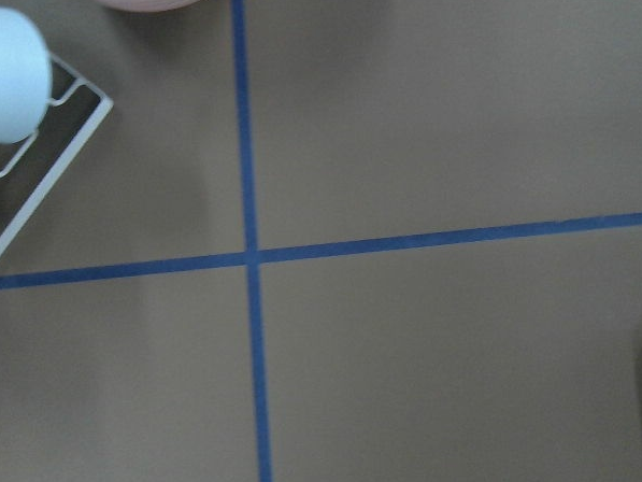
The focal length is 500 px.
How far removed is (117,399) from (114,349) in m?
0.037

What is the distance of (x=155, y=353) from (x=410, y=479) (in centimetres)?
20.6

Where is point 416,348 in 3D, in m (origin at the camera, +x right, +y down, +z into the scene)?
(0.070, 0.078, 0.363)

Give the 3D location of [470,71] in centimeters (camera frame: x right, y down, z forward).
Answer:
(10.8, -12.3, 36.4)

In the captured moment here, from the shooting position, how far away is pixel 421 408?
36.2 centimetres

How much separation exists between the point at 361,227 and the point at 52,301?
0.754 feet

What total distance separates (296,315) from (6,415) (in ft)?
0.727

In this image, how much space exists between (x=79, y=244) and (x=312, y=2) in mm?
242

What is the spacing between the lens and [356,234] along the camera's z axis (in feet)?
1.189

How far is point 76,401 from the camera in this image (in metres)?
0.360

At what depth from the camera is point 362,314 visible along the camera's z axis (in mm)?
362

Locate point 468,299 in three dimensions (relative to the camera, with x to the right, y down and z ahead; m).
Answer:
(0.107, 0.043, 0.363)

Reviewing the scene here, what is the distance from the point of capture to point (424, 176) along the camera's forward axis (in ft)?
1.192

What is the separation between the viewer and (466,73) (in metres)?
0.364

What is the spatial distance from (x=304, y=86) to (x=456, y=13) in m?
0.122

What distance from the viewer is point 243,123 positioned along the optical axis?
1.188ft

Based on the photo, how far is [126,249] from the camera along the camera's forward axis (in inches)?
14.19

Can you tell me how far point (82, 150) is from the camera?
359 mm
